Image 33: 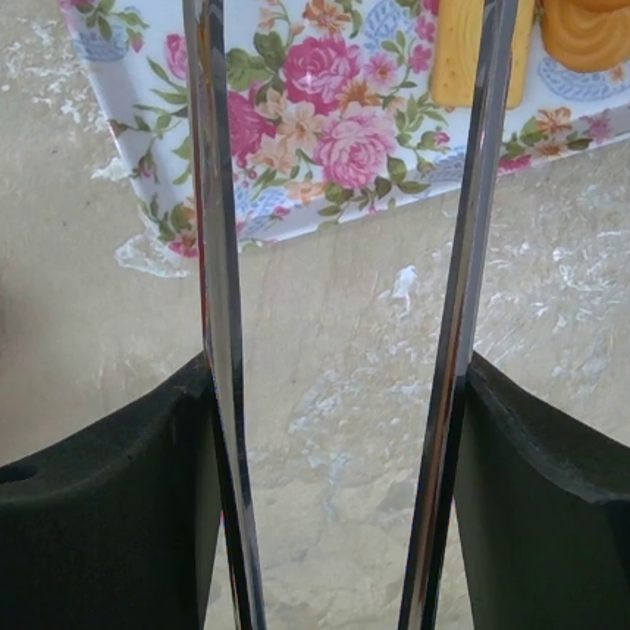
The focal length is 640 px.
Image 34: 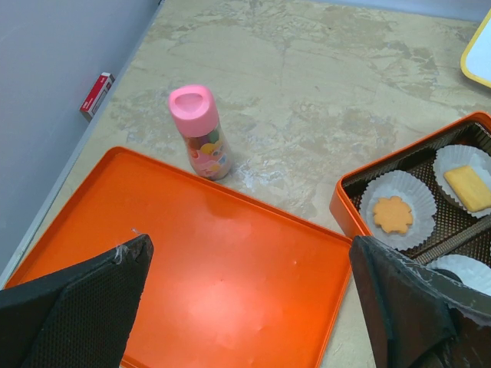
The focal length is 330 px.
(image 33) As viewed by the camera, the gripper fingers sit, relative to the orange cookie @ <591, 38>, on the left.
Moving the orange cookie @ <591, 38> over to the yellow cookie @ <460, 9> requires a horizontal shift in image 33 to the left.
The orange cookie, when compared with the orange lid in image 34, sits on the right.
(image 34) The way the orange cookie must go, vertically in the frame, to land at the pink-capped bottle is up.
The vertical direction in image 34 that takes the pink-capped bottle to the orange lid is down.
